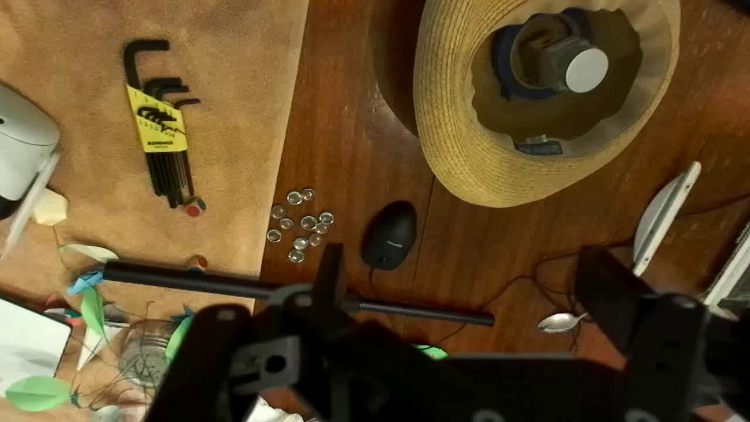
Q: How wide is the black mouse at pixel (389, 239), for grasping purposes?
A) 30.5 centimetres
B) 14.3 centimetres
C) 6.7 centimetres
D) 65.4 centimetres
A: C)
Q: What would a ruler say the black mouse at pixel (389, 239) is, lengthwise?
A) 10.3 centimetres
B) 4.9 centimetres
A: A)
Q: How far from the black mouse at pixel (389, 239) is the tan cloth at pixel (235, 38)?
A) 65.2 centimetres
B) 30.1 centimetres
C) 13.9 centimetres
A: B)
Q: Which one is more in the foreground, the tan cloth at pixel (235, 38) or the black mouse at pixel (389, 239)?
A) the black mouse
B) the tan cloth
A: B)
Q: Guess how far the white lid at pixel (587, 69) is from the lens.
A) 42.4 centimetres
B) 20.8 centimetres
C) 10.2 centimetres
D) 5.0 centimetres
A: A)
